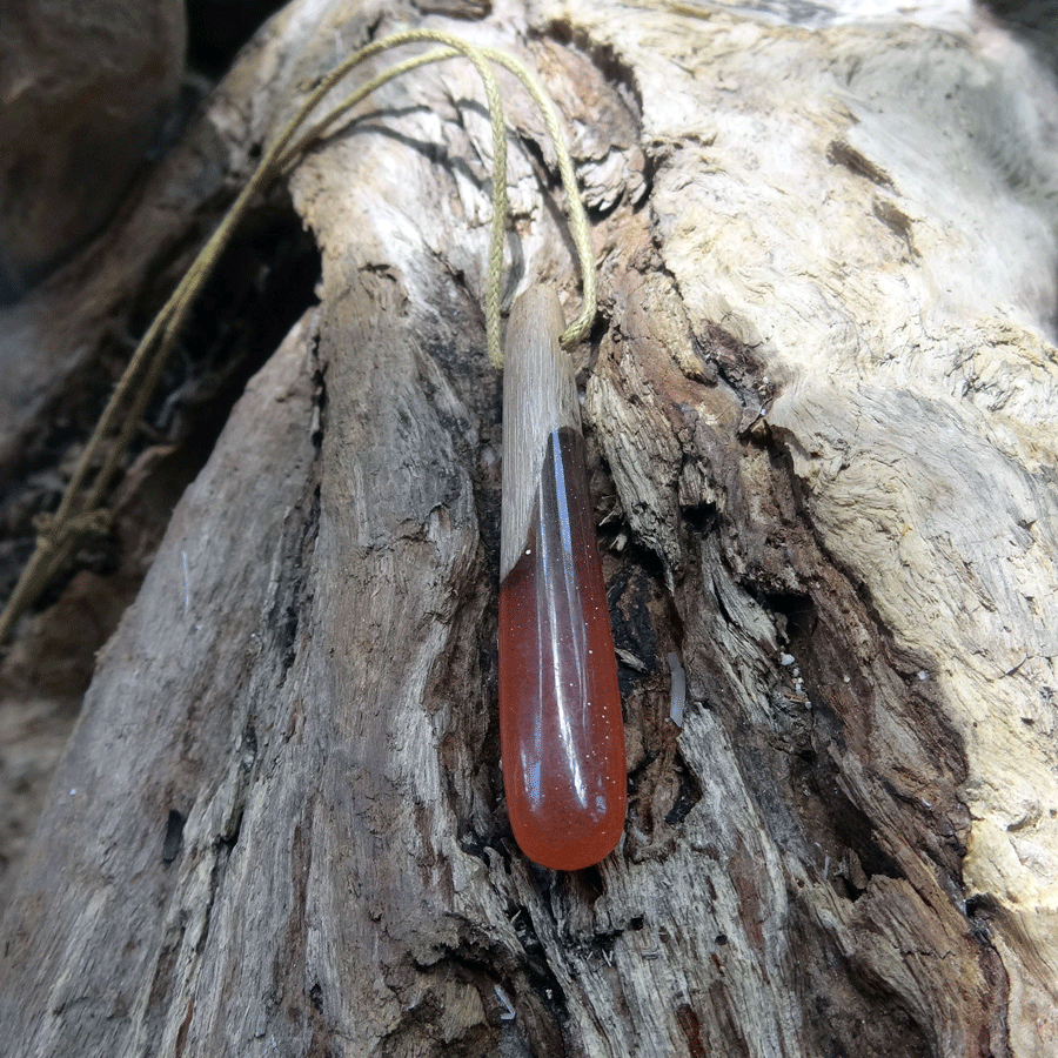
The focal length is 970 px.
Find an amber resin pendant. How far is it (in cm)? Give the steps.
Location: (551, 611)
Endpoints: (533, 292), (570, 865)
Size in the image = √((570 − 533)² + (865 − 292)²) = 574 px
Real size ≈ 6.0 cm
Distance from the camera = focal length × real size ÷ size in the image = 970 × 6.0 ÷ 574 = 10.1 cm
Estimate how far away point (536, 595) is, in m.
0.103
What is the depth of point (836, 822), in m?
0.092
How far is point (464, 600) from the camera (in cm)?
10.9
